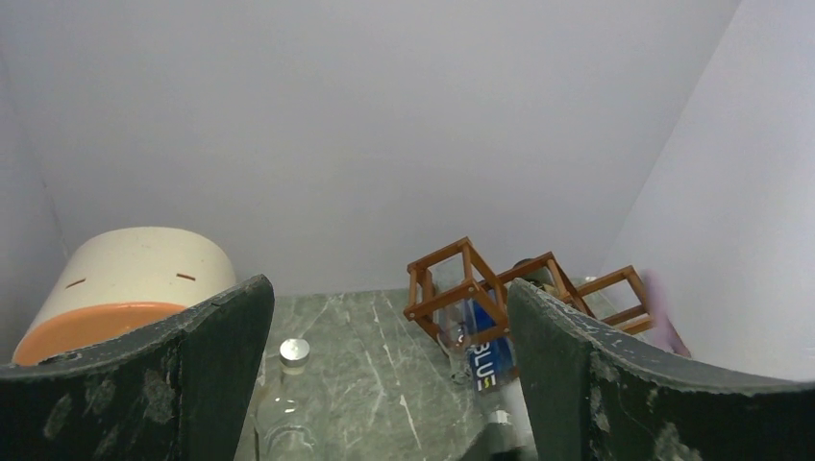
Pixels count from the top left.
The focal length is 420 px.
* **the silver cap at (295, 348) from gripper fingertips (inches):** 13.9
